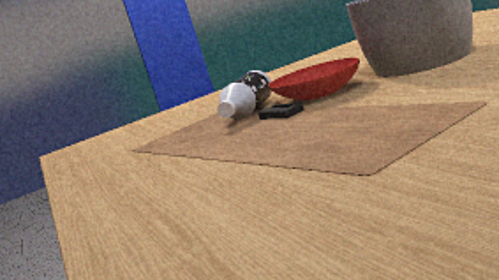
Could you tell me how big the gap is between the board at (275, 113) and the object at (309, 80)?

22 millimeters

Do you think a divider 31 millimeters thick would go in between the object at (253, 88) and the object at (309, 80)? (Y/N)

N

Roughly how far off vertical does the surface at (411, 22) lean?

4°

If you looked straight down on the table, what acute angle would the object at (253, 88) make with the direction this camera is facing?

24°

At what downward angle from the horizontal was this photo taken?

13°

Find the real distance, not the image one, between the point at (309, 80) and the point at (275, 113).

196 millimeters

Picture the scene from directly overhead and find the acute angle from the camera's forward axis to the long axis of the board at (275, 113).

33°

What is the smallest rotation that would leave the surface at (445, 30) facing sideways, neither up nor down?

9°

